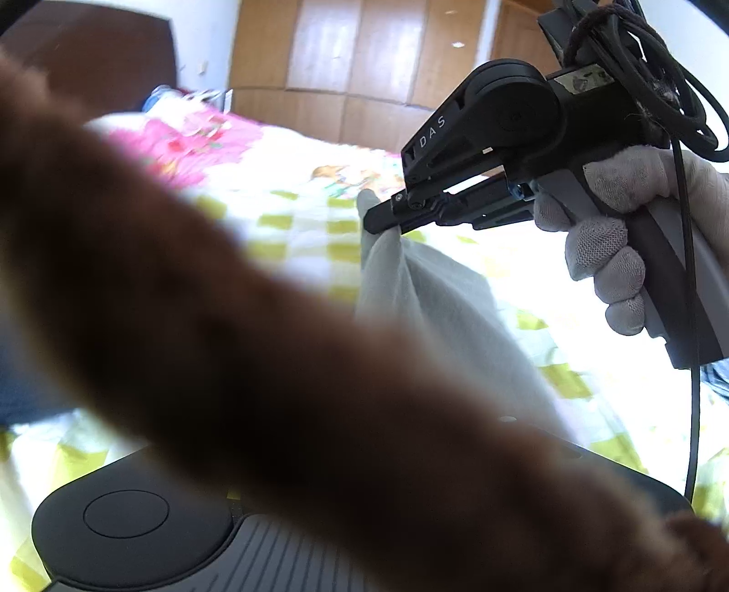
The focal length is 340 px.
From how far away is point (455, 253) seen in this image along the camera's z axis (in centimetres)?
50.1

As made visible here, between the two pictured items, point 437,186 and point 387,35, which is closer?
point 437,186

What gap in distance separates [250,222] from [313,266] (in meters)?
0.17

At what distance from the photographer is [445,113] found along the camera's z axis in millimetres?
125

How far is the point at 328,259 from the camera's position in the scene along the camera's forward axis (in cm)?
42.5

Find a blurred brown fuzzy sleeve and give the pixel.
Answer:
[228, 341]

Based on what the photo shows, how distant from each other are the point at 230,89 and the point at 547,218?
2.52 meters

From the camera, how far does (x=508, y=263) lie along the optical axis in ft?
1.64

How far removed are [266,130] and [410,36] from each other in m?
1.47

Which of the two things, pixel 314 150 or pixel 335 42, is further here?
pixel 335 42

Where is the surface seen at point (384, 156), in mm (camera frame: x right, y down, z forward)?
(70, -581, 1151)

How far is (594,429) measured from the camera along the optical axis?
25.9 cm

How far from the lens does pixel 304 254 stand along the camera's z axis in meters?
0.42

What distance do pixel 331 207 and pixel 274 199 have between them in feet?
0.34

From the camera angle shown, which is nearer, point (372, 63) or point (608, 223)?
point (608, 223)

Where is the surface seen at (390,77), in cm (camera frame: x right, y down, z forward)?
(16.8, -160.1, 188.2)

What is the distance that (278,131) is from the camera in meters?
1.13

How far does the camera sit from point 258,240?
17.51 inches
